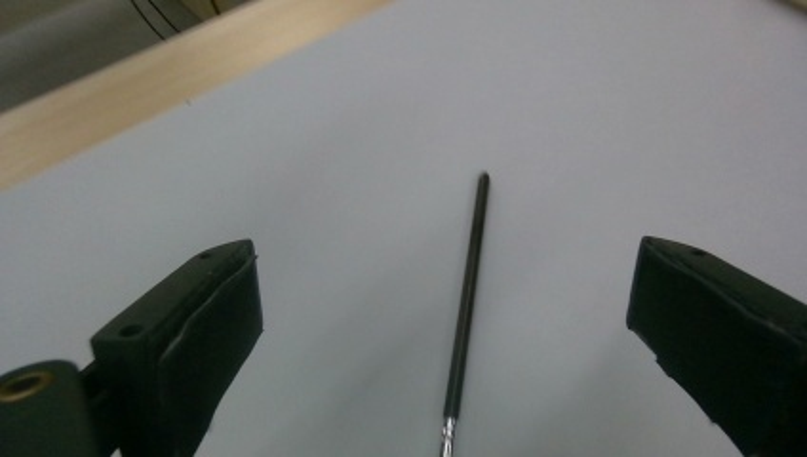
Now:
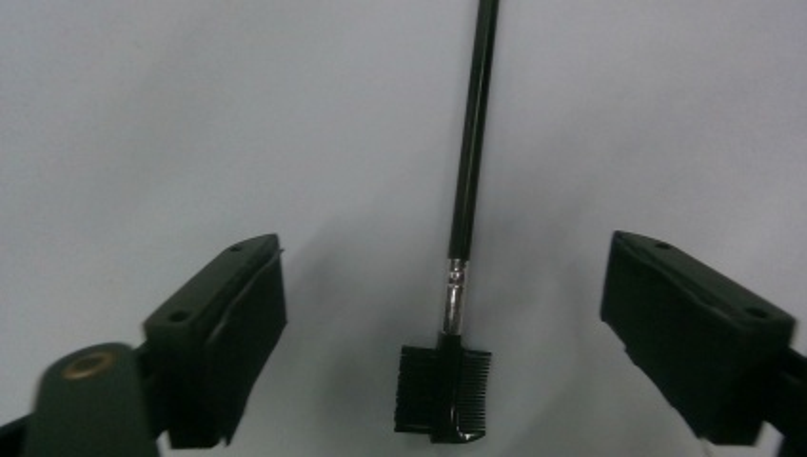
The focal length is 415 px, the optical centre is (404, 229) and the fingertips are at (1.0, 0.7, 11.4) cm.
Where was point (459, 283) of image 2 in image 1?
[451, 436]
